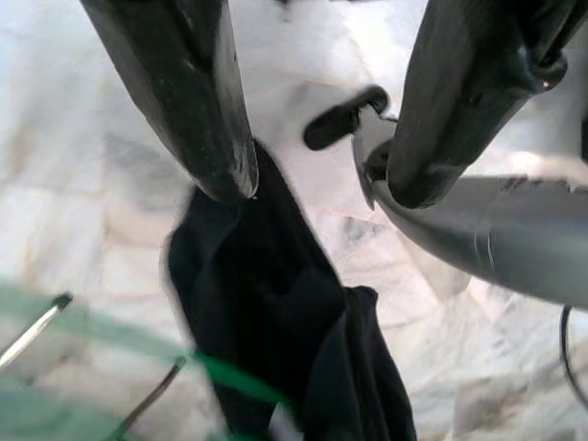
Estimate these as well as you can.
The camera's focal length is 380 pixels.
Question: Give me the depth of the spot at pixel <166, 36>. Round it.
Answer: 3 in

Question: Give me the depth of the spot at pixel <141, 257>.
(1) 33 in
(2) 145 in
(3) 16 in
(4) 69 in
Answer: (1) 33 in

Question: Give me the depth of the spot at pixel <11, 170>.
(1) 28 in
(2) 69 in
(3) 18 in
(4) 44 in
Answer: (1) 28 in

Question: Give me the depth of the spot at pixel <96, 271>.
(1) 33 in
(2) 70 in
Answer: (1) 33 in

